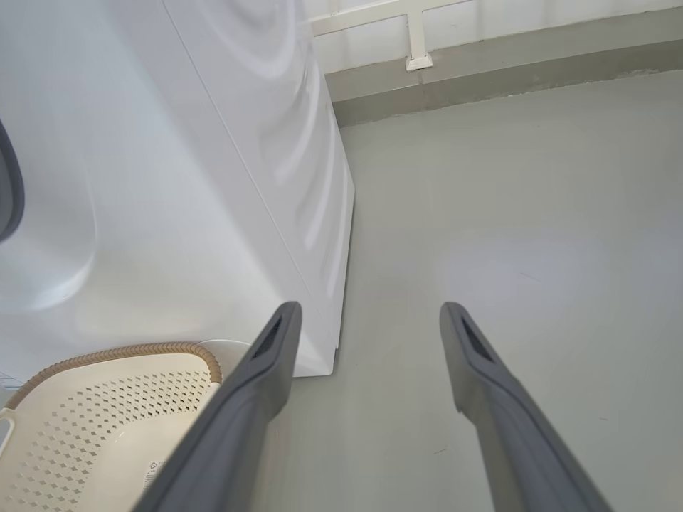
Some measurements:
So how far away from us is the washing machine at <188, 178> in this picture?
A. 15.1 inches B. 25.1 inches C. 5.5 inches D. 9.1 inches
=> D. 9.1 inches
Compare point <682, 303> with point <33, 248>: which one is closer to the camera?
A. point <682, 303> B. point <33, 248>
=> B. point <33, 248>
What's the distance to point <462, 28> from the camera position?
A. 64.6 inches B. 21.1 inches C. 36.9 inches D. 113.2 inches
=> C. 36.9 inches
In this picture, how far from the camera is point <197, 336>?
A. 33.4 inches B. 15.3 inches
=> B. 15.3 inches
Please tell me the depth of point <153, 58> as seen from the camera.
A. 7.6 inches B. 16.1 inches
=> A. 7.6 inches
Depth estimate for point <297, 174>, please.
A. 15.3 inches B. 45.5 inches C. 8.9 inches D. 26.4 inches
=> A. 15.3 inches
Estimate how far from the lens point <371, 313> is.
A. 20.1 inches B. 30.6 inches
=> A. 20.1 inches
